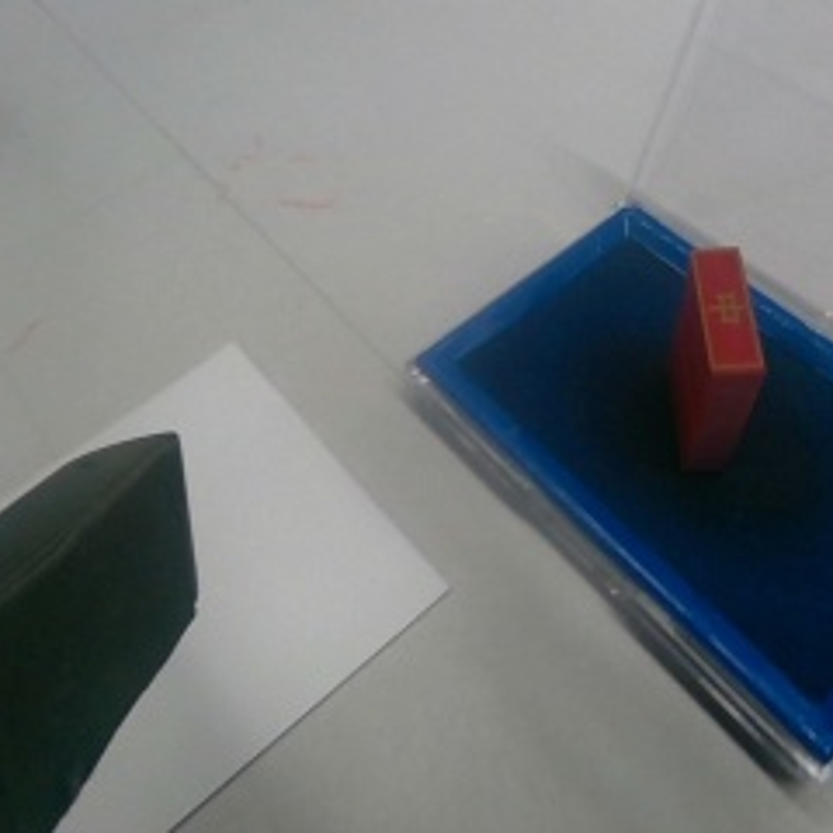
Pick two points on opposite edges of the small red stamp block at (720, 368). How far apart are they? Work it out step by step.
Real size: about 5.0 cm
Edges: (720, 248), (720, 466)
Apparent size = 466 - 248 = 218 px
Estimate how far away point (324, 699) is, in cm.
17.5
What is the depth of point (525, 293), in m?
0.21
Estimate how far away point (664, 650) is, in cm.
17.4
